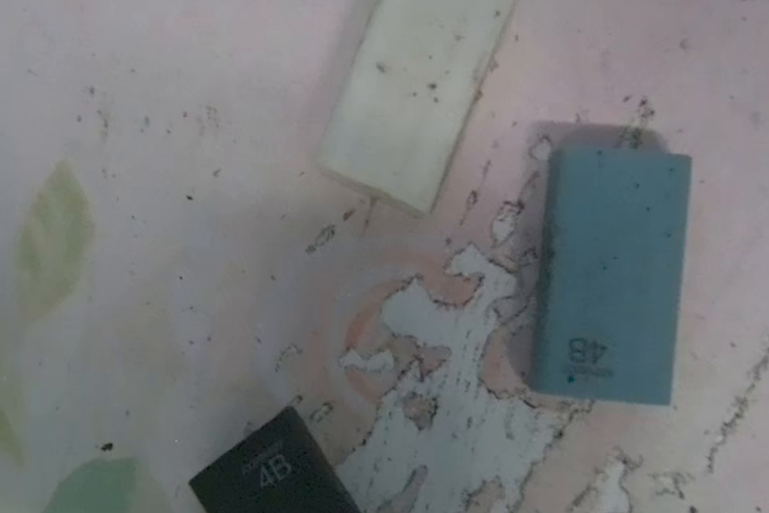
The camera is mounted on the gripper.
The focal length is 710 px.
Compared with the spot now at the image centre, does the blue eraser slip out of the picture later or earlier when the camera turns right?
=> later
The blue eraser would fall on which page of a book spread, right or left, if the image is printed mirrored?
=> left
